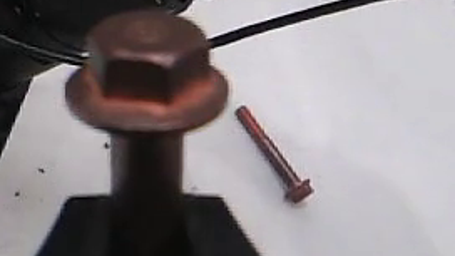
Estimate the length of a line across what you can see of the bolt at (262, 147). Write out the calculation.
True size ≈ 6.9 cm
Edge pixels: (236, 116), (304, 198)
Size in the image = √((304 − 236)² + (198 − 116)²) = 107 px
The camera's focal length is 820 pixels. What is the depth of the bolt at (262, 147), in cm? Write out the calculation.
Depth = focal length × true size / size in the image = 820 × 6.9 / 107 = 52.9 cm
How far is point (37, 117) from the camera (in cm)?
46.0
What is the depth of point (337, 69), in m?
0.658
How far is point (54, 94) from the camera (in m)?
0.476
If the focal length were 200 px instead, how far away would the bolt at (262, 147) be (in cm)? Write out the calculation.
Depth = focal length × true size / size in the image = 200 × 6.9 / 107 = 12.9 cm
